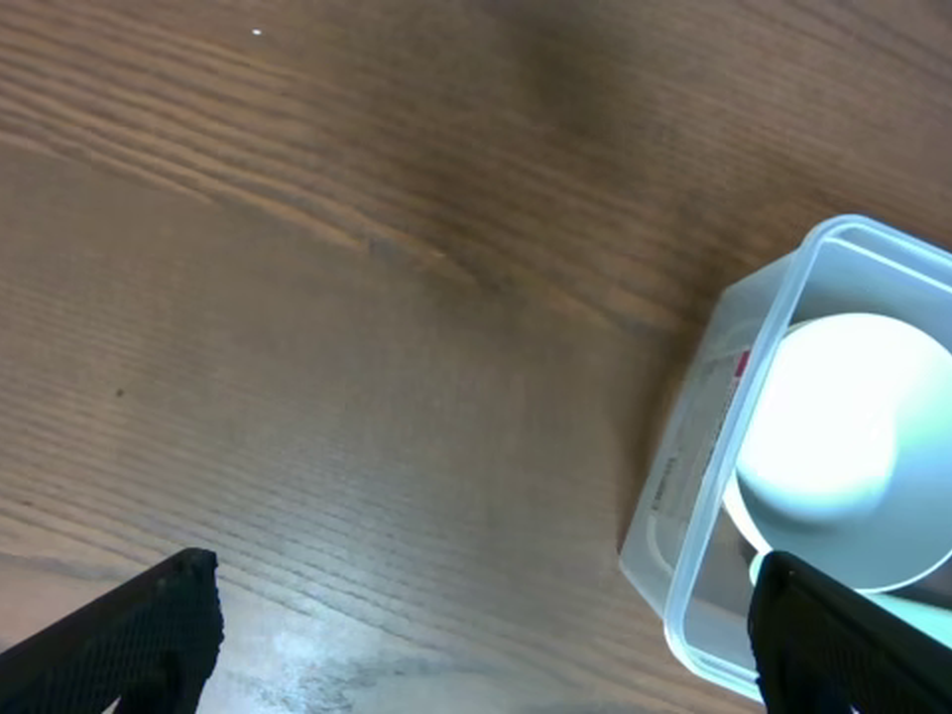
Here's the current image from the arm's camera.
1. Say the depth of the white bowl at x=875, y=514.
0.319 m
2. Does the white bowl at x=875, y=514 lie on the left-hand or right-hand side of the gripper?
right
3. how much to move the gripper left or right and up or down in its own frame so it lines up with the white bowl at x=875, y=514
0.199 m right / 0.139 m down
